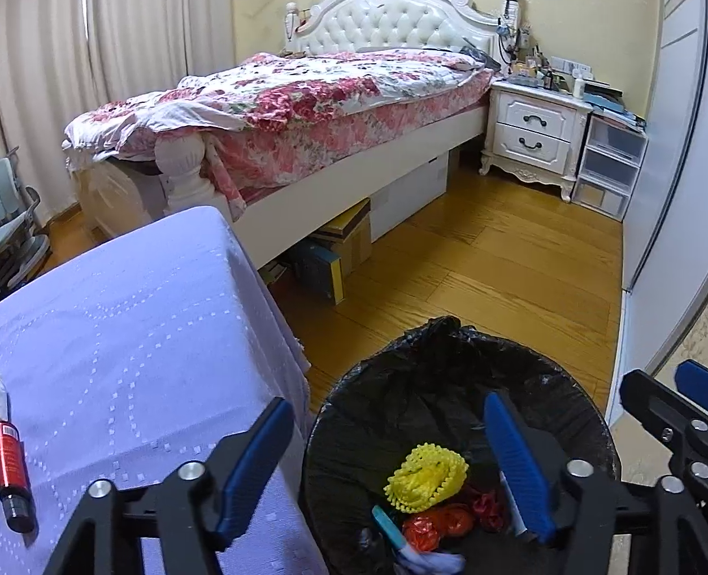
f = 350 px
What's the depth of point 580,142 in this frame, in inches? Its depth is about 52.9 inches.
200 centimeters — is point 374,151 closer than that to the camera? Yes
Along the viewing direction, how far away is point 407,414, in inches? Roughly 13.2 inches.
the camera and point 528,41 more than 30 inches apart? Yes
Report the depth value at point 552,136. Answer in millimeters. The depth is 1409 millimeters.
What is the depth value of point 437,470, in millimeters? Approximately 278 millimeters.
